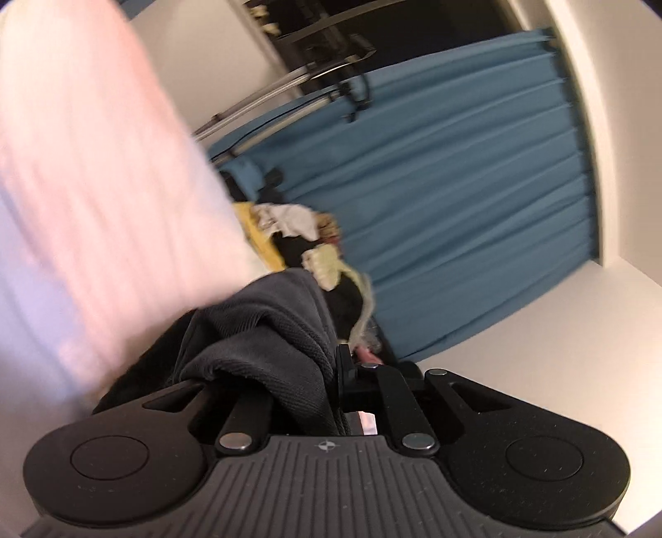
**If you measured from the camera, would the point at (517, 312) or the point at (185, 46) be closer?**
the point at (185, 46)

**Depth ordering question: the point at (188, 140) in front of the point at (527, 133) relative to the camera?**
yep

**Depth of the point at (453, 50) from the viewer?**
1.050m

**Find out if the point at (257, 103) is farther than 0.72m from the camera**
yep

